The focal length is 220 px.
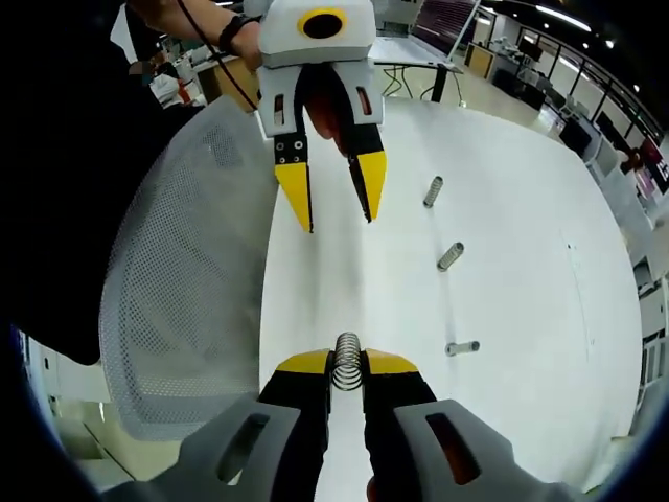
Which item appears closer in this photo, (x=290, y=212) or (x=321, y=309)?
(x=321, y=309)

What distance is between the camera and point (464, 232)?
0.972 ft

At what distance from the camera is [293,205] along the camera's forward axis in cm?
13.7

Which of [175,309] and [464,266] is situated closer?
[175,309]

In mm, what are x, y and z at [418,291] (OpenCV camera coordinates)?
(93, 44, 260)

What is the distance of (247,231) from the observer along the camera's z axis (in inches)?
12.97

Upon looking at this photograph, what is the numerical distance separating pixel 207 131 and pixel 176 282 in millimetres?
210

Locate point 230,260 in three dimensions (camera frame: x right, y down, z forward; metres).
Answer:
(-0.173, 0.008, 0.309)

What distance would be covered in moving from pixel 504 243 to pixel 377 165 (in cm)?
28.3

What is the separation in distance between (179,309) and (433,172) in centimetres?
44.3

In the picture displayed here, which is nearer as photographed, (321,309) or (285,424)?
(285,424)

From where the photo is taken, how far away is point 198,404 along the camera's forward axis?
150 millimetres

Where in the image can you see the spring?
(349, 361)

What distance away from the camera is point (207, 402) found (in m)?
0.163

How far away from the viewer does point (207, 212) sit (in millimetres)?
265

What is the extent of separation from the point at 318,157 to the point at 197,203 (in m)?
0.222

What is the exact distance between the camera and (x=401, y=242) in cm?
29.1

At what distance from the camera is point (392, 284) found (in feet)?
0.869
